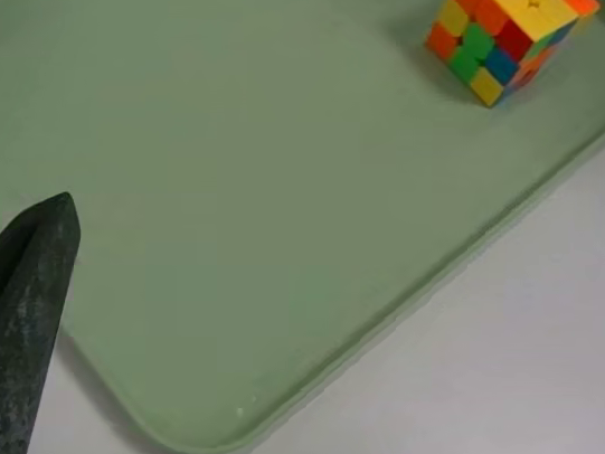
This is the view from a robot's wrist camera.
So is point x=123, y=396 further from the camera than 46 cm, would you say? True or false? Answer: false
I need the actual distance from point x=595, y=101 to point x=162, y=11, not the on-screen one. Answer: Best guess: 25.3 cm.
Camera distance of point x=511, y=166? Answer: The camera is 39.0 cm from point x=511, y=166.
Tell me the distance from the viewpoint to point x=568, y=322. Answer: I'd say 35.5 cm.
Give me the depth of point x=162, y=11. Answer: Approximately 38.7 cm.
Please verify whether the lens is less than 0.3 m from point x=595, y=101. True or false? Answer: false
